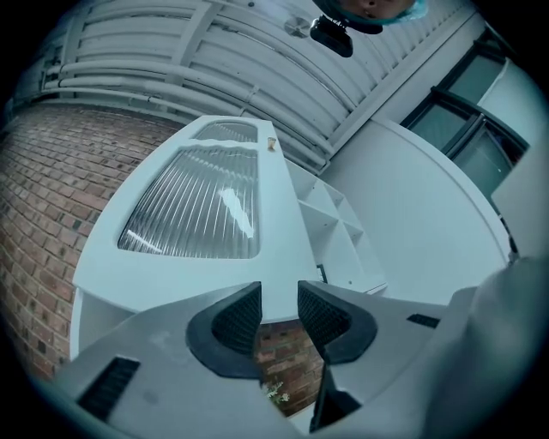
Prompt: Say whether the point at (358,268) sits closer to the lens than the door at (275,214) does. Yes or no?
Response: No

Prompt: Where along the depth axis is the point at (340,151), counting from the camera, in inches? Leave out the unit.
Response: 55.3

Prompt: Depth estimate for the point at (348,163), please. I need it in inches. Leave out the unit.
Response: 50.1

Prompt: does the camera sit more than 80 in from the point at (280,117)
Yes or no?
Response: No

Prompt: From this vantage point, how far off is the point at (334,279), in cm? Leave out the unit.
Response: 49.1

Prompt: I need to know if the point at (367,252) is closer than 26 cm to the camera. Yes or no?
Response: No

